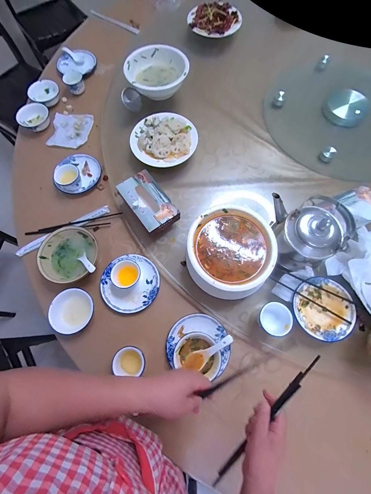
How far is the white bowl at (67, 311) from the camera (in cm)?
58.2
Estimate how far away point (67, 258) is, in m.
0.60
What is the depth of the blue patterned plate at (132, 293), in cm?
62.3
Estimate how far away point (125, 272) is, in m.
0.58
